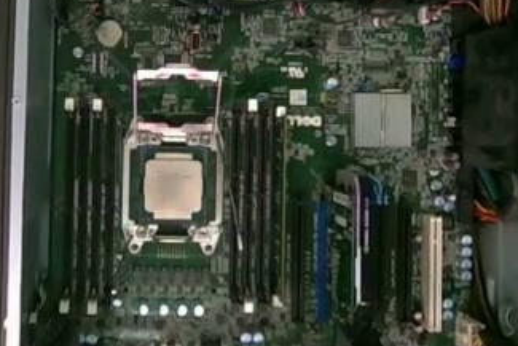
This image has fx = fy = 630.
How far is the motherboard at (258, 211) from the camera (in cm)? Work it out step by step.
Physical size ≈ 30.7 cm
Edges: (53, 207), (456, 216)
Size in pixels = √((456 - 53)² + (216 - 207)²) = 403 px
Distance = focal length · physical size / size in pixels = 630 · 30.7 / 403 = 48.0 cm
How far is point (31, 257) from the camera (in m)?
0.43
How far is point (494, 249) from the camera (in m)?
0.46
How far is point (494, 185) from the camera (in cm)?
45.1
